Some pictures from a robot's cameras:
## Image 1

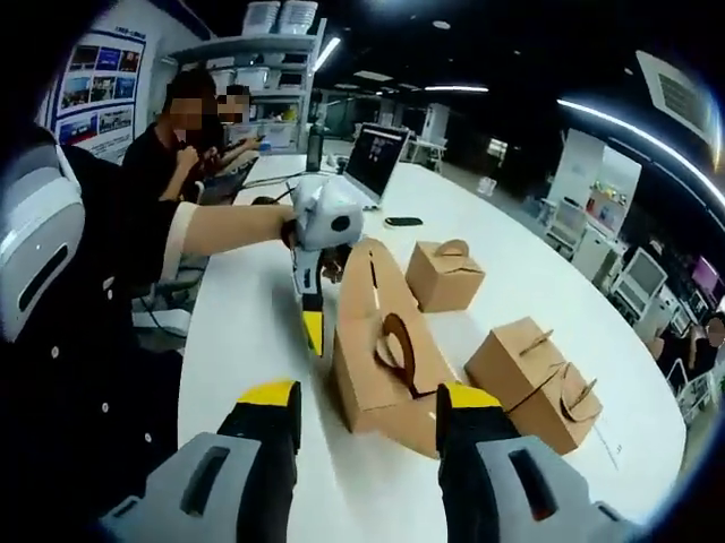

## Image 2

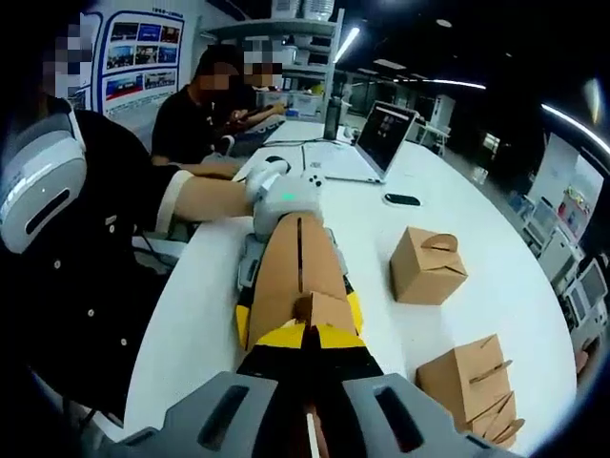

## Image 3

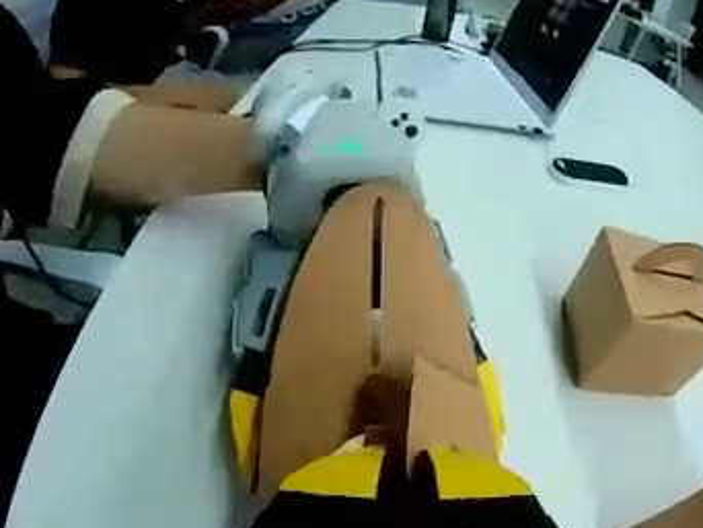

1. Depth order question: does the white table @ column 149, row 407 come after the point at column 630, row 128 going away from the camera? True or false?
false
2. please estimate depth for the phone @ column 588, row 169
approximately 19.6 in
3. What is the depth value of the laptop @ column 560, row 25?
approximately 21.6 in
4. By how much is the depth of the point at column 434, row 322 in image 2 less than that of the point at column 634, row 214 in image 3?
7.8 in
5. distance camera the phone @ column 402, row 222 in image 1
approximately 25.3 in
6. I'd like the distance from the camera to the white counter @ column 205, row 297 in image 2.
approximately 10.1 in
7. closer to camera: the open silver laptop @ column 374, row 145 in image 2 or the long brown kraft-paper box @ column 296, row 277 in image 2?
the long brown kraft-paper box
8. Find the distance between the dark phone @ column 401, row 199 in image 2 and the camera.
approximately 20.6 in
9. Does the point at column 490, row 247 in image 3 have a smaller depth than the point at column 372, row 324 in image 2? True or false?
false
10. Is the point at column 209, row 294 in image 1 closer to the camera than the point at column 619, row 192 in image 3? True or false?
true
